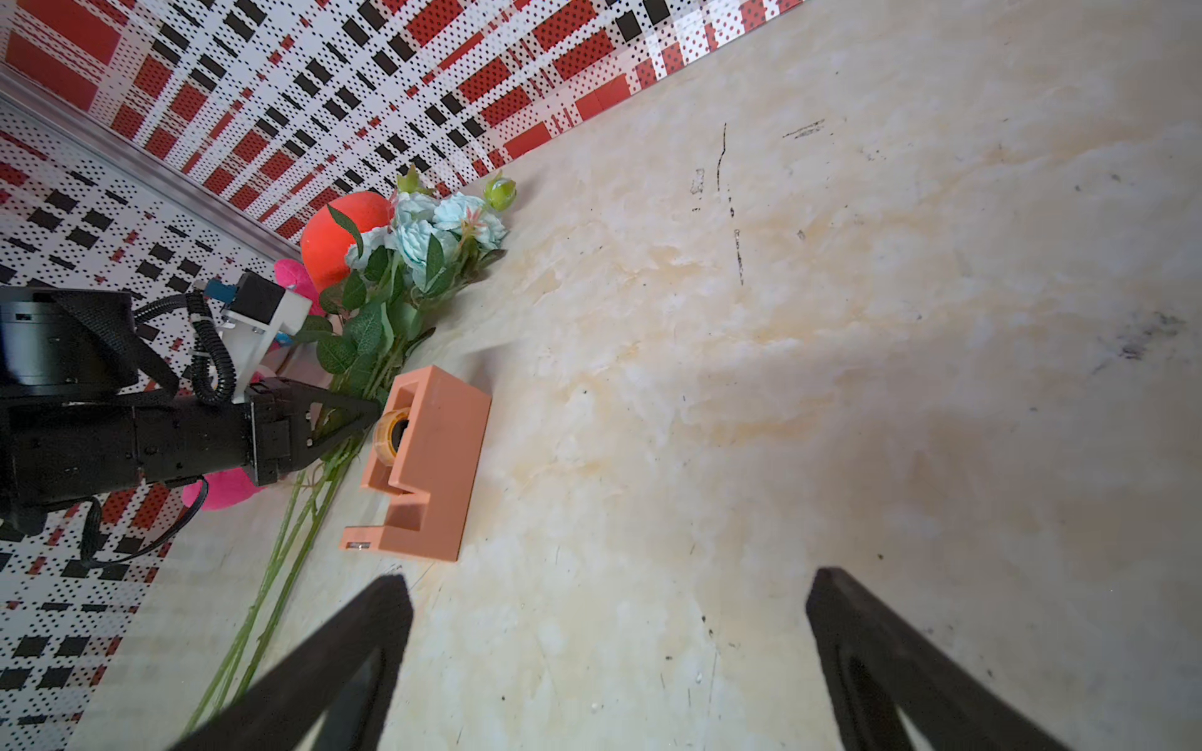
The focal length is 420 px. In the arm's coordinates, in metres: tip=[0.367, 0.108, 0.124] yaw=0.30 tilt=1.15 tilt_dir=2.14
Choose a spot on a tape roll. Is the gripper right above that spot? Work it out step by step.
Tape roll: at (394, 420)
Spot straight below the gripper: (750, 646)
Error right in the image ≈ -0.195 m
Error up in the image ≈ 0.120 m
Image right, in the arm's axes = (cos(yaw), sin(yaw)) = (cos(0.30), sin(0.30)) = (0.955, 0.296)
Image up, in the arm's axes = (-sin(yaw), cos(yaw)) = (-0.296, 0.955)
Move = error right × image right + error up × image up = -0.195 × (0.955, 0.296) + 0.120 × (-0.296, 0.955) = (-0.222, 0.057) m
Goal = tip + move = (0.367, 0.108) + (-0.222, 0.057) = (0.145, 0.165) m
Distance to move = √((-0.222)² + 0.057²) = 0.229 m
Lined up (within 0.02 m)? 0.229 ≥ 0.02, so no
